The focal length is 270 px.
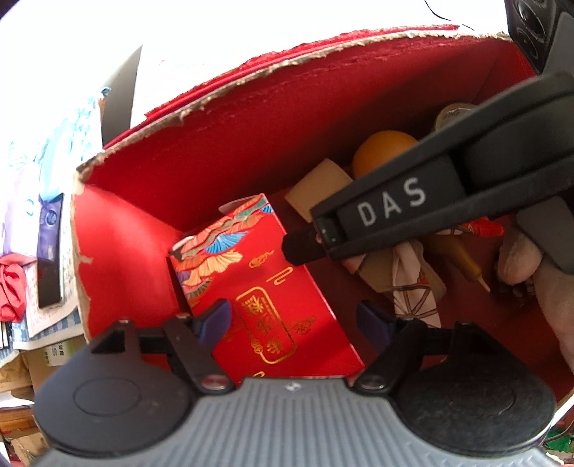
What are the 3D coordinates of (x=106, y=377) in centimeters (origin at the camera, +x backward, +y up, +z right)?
(-5.0, -3.7, -5.0)

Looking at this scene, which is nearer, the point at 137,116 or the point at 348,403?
the point at 348,403

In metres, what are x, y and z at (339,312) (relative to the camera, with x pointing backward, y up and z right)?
(-0.170, -0.049, 0.030)

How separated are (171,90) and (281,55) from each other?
0.769 ft

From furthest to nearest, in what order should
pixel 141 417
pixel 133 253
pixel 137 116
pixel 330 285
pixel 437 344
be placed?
pixel 137 116
pixel 330 285
pixel 133 253
pixel 437 344
pixel 141 417

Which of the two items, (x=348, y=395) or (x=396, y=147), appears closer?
(x=348, y=395)

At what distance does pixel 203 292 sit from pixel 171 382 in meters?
0.101

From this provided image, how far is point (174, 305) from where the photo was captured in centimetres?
15.0

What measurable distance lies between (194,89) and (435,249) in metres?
0.164

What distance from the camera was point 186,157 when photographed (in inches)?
4.89

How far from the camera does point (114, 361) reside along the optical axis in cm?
5.7

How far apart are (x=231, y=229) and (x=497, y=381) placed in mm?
152

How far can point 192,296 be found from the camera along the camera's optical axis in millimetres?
153

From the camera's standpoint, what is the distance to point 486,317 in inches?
6.21

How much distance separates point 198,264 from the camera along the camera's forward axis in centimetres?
15.7

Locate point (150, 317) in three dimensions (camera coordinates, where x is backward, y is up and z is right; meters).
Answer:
(-0.122, -0.042, -0.077)

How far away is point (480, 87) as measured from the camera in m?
0.141

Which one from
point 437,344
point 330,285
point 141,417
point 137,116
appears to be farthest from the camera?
point 137,116

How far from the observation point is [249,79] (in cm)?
9.5

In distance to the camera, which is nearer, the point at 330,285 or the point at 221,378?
the point at 221,378

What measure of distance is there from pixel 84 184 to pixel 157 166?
0.134 feet

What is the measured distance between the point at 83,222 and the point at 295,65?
0.117m

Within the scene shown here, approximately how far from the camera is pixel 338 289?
0.569 feet
